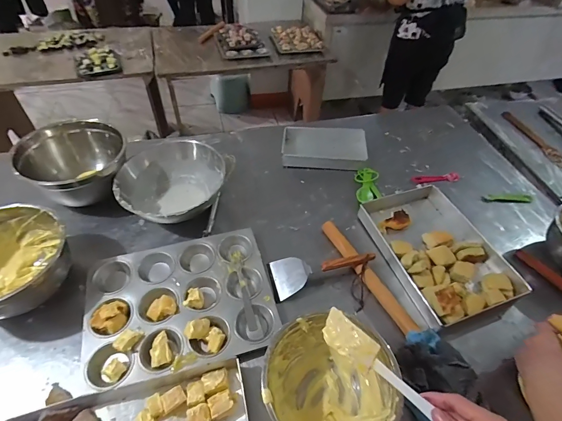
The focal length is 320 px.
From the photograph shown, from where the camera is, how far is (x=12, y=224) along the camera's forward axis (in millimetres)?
631

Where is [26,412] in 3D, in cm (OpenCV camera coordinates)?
(-39.1, 31.1, 49.1)

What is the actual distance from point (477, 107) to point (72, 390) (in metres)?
1.367

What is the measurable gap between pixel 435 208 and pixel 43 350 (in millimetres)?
868

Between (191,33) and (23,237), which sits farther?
(191,33)

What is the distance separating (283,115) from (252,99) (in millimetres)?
254

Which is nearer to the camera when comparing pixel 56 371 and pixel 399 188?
pixel 56 371

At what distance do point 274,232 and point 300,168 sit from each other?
0.787ft

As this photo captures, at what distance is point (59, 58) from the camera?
1558 mm

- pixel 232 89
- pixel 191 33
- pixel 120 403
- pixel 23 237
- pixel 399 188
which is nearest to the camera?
pixel 120 403

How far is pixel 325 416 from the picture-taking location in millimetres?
493

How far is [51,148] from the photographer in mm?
720

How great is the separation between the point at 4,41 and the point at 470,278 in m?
2.281

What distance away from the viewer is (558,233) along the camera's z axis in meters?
0.641

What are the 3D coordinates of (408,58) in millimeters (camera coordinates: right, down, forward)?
(675, -806, 1689)

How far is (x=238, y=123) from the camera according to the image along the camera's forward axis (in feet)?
7.787

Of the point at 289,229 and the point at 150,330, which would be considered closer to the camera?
the point at 150,330

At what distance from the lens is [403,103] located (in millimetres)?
2043

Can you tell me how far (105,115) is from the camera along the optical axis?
228.0cm

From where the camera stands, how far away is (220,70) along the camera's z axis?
1606 millimetres

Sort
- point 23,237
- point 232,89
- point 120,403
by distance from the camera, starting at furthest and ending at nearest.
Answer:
point 232,89 → point 23,237 → point 120,403

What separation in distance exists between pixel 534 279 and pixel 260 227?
23.73 inches

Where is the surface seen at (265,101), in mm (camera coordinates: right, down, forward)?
(-115, -804, 2352)
